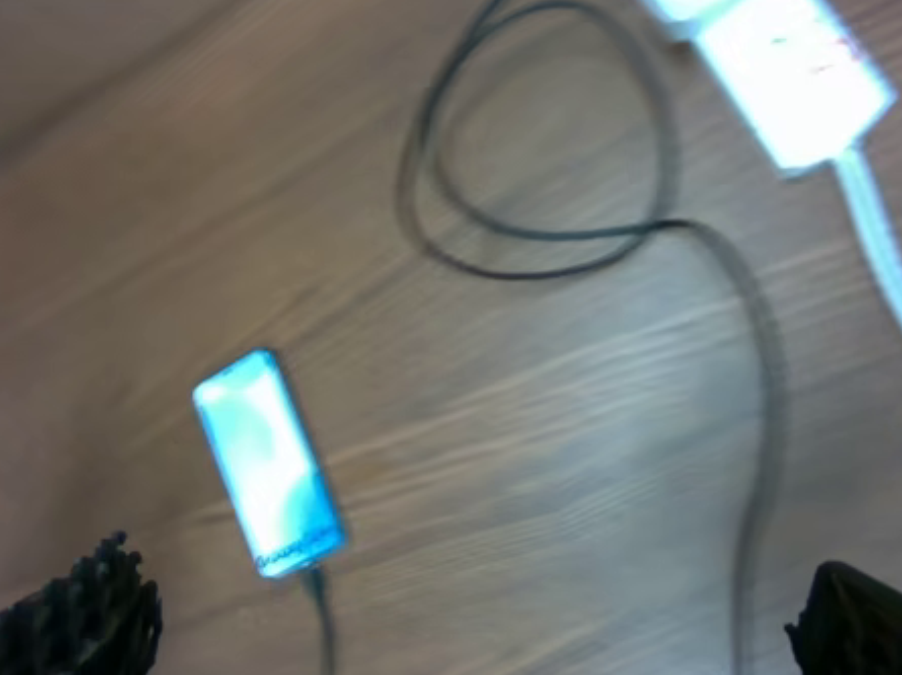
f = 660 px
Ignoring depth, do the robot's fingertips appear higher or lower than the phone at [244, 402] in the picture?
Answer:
lower
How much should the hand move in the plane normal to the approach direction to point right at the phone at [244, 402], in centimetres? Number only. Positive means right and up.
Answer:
[-18.6, -16.8]
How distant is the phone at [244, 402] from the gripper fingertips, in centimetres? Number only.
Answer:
43.7
